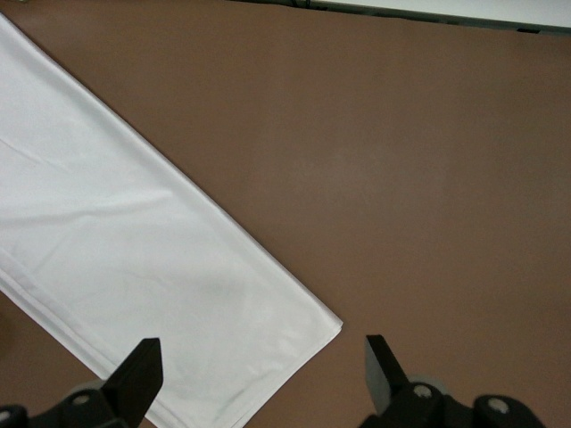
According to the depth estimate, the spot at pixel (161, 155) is 580 millimeters from the camera.
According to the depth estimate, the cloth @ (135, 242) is 587 millimeters from the camera.
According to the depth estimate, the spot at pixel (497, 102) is 575 millimeters from the camera.
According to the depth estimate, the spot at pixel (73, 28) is 577 millimeters from the camera.
